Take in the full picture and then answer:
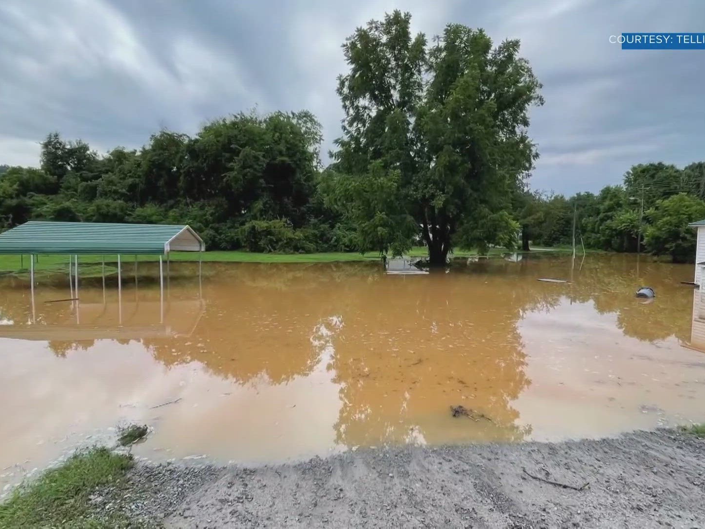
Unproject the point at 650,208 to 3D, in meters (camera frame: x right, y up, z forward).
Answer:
(23.70, 4.47, 32.55)

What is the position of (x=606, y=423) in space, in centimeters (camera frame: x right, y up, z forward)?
(274, -172, 445)

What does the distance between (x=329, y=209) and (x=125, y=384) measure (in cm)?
3045

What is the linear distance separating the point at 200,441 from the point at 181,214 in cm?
3284

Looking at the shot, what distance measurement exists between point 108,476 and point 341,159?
66.1 feet

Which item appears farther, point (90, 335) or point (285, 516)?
point (90, 335)

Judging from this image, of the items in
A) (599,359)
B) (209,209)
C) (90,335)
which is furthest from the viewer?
(209,209)

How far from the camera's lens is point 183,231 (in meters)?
15.0

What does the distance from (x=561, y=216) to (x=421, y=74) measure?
28566mm

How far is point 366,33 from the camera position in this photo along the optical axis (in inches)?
830

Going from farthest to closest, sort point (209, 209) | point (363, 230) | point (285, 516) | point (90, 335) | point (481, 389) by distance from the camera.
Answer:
point (209, 209) → point (363, 230) → point (90, 335) → point (481, 389) → point (285, 516)

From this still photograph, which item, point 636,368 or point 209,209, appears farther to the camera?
point 209,209

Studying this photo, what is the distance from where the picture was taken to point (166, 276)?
61.5 feet

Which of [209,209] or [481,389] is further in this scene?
[209,209]

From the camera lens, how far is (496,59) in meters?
21.3

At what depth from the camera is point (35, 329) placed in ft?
32.2

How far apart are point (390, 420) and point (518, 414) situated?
1.48 meters

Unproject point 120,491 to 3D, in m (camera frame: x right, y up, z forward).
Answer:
(-1.78, -1.75, 3.54)

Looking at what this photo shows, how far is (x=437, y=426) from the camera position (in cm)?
462

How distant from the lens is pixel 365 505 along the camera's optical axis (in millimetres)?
3201

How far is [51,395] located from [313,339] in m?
4.23

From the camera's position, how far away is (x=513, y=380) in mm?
5992

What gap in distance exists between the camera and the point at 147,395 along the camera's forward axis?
230 inches
